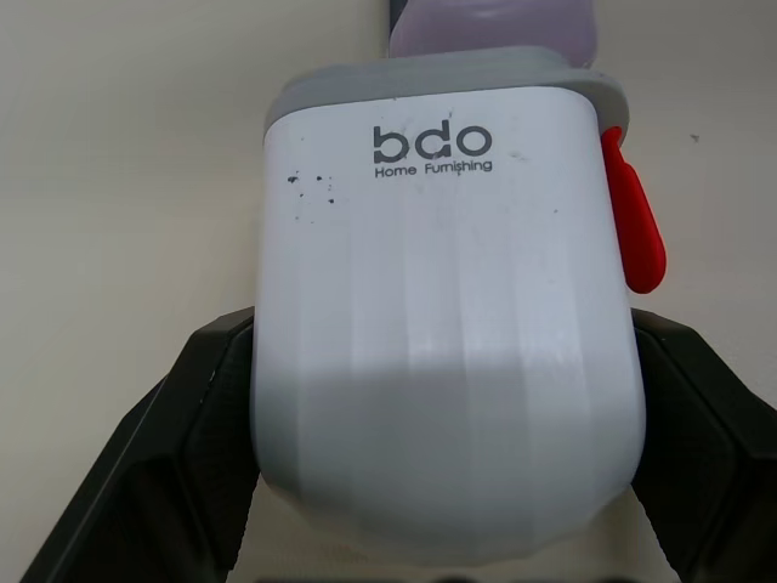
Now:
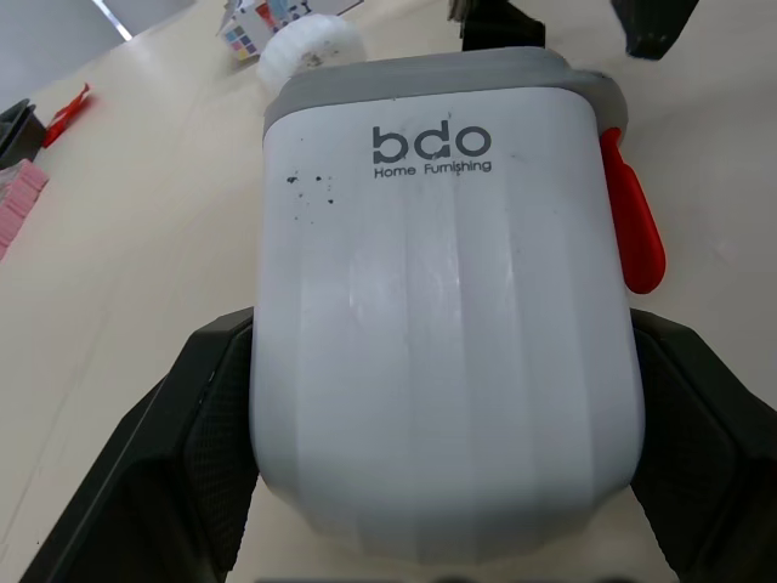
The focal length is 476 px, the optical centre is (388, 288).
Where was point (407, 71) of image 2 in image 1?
moved
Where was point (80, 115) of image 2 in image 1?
out of view
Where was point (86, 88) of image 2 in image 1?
out of view
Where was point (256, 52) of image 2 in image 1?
out of view
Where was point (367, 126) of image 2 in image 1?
moved
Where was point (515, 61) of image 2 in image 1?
moved
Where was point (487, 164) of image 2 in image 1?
moved
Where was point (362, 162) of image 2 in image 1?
moved
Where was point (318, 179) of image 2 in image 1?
moved
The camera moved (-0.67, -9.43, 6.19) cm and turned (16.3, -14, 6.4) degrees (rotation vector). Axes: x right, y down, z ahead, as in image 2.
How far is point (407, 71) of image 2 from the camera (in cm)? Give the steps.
Same point in image 1: it moved, so can't triangulate
Depth ≈ 8.8 cm
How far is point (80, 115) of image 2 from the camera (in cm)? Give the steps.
Same point in image 1: out of view, so can't triangulate
Depth ≈ 46.4 cm
